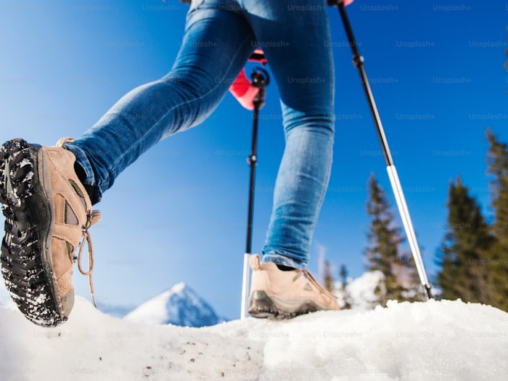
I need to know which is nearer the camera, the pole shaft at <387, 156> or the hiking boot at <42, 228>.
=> the hiking boot
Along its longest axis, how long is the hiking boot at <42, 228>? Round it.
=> 29 cm
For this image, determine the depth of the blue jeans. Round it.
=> 107 cm
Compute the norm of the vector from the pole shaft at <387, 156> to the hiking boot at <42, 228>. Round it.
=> 119 cm
